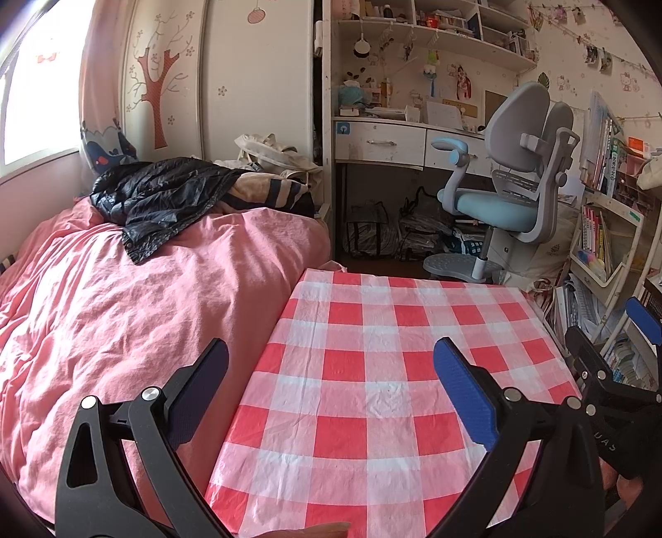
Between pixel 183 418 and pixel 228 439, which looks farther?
pixel 228 439

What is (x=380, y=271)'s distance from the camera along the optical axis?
4.523 ft

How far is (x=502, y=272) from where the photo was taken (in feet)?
2.889

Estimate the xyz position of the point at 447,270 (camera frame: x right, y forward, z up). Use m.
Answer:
(0.507, 1.012, -0.008)

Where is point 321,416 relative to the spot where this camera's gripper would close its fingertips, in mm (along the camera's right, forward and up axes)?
(-9, 125, -133)

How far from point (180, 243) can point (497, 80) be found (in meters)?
1.987

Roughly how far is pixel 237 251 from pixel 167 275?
0.150 meters

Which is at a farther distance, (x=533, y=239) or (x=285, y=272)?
(x=533, y=239)

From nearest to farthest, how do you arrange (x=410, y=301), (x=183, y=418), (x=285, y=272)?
(x=183, y=418)
(x=410, y=301)
(x=285, y=272)

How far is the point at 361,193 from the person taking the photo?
163.2 centimetres

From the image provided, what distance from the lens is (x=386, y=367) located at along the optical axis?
321 millimetres

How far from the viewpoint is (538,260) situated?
0.765 meters

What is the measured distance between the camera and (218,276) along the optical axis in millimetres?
419

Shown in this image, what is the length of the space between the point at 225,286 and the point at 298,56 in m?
1.041

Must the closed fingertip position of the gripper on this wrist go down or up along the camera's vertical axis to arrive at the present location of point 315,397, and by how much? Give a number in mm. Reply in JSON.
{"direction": "down", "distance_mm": 119}

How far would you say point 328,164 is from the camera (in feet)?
3.361

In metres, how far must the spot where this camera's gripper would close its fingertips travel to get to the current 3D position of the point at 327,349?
0.233

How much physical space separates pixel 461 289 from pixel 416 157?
775 millimetres

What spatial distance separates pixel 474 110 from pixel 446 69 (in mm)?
325

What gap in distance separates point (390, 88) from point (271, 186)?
1173 mm

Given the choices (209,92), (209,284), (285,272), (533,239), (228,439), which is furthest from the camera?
(209,92)

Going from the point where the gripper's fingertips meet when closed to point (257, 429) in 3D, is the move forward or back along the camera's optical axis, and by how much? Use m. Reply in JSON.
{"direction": "forward", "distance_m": 0.102}

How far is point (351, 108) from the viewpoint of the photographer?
38.96 inches

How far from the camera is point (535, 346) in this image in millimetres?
318

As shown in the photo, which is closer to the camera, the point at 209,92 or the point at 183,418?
the point at 183,418

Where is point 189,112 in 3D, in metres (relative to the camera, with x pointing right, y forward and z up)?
(-0.697, 0.955, 0.781)

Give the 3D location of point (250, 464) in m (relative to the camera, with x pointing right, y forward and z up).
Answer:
(-0.081, 0.194, -0.198)
